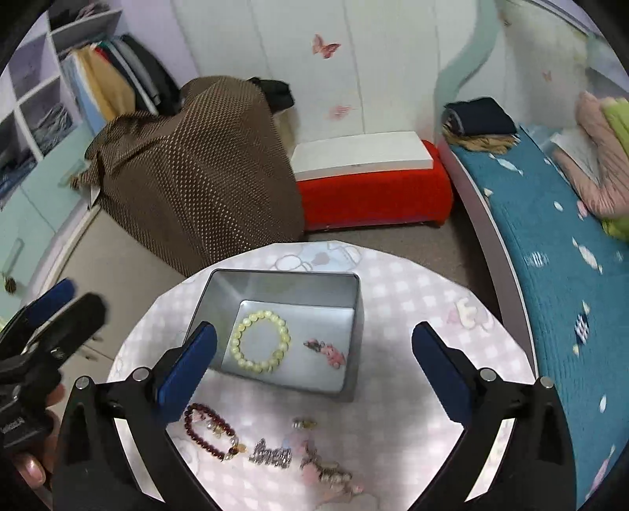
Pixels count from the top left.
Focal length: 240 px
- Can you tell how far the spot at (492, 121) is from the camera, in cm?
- 69.7 centimeters
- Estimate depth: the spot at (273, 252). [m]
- 0.318 meters
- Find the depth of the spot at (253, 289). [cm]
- 24.5 centimeters
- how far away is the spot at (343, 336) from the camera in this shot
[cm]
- 22.4 centimeters
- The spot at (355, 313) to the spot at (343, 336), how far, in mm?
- 65 millimeters
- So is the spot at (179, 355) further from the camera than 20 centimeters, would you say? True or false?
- false
